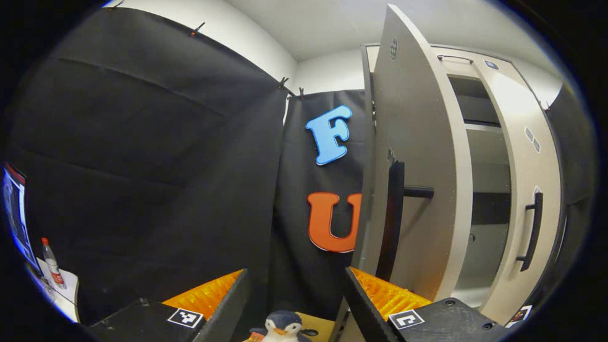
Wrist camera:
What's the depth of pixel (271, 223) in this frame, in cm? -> 92.2
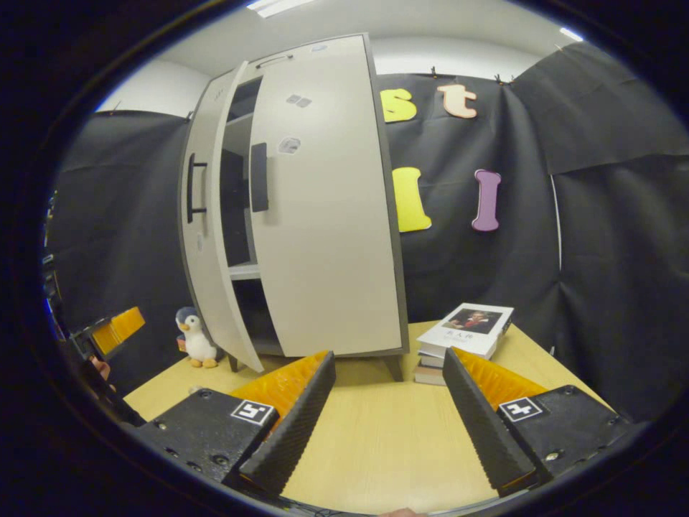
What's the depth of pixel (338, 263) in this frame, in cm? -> 40.7
